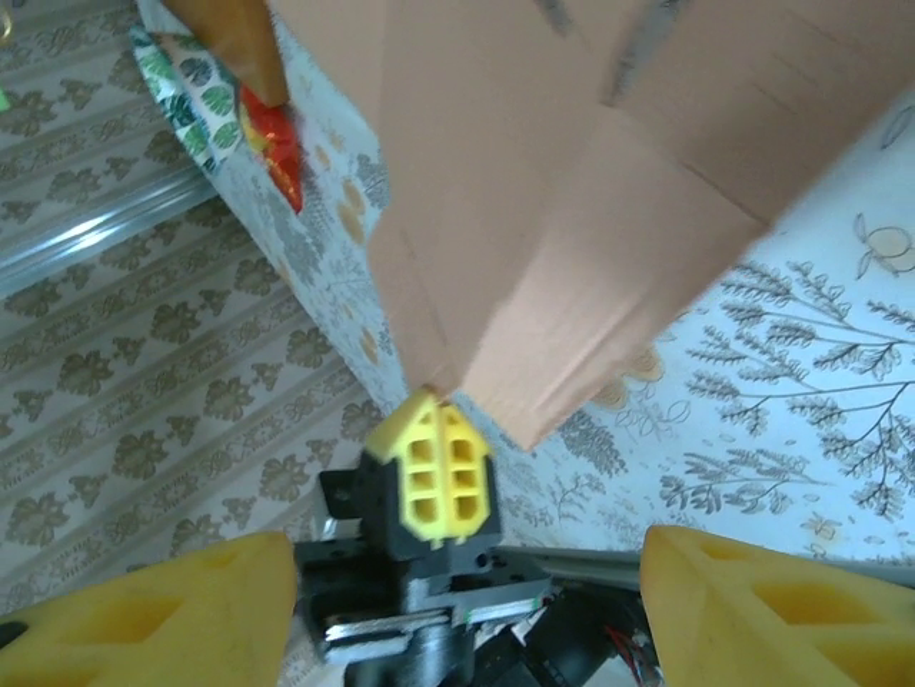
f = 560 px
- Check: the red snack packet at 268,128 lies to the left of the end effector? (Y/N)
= Y.
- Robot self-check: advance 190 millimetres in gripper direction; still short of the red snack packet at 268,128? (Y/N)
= Y.
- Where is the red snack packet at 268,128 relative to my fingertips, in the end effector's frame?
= Left: 139 millimetres, up: 43 millimetres and forward: 362 millimetres.
